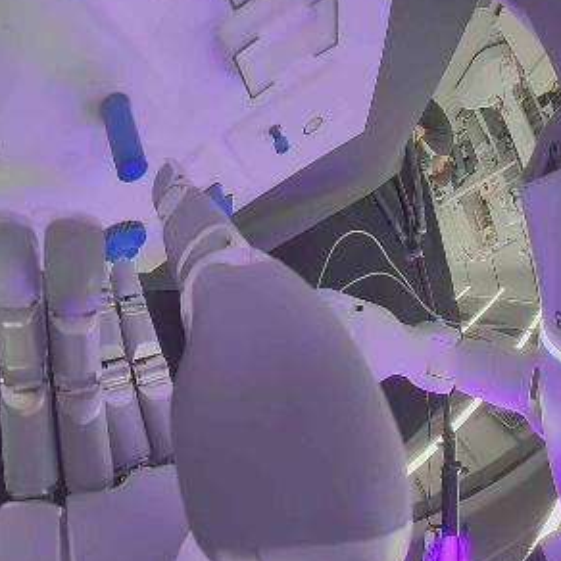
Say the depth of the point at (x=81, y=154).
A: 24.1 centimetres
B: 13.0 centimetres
B: 13.0 centimetres
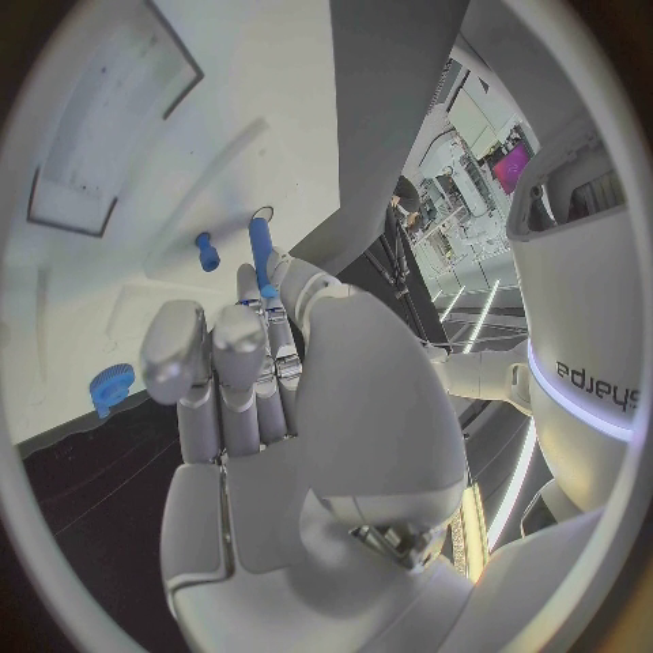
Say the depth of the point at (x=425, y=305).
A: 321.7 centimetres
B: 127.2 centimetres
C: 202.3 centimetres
B: 127.2 centimetres
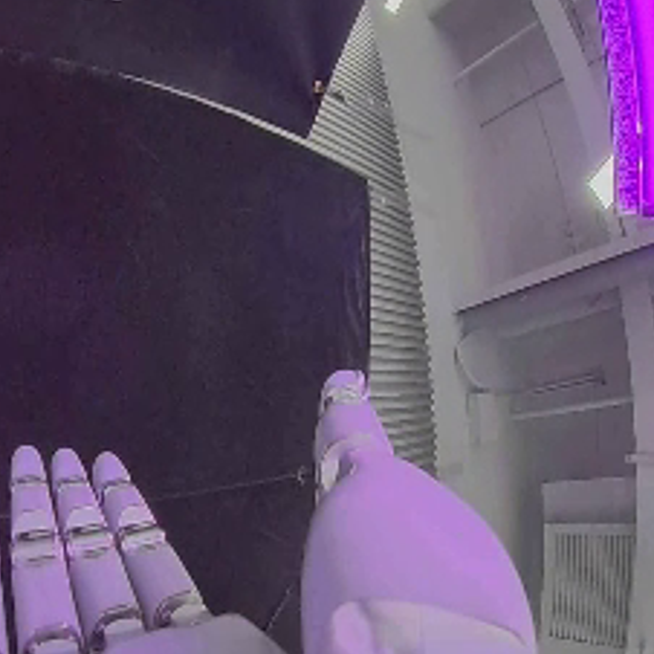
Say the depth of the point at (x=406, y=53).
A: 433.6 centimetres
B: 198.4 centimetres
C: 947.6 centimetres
B: 198.4 centimetres
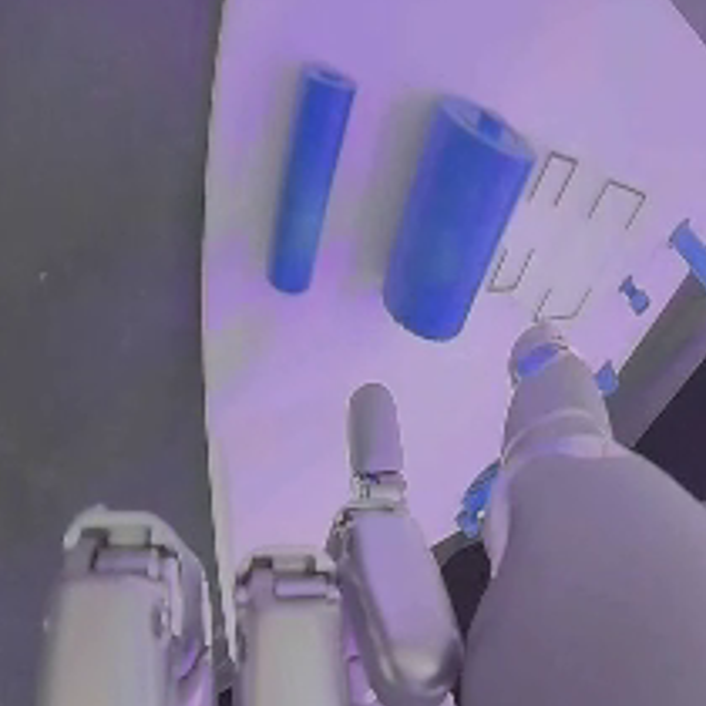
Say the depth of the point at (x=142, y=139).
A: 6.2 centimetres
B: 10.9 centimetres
B: 10.9 centimetres
